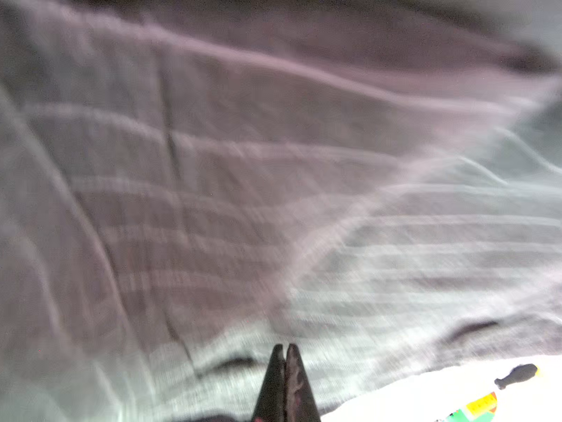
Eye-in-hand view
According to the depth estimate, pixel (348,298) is 10.3 centimetres from the camera.
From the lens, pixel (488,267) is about 10.3 centimetres away.
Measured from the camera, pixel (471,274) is 10.3 centimetres away.
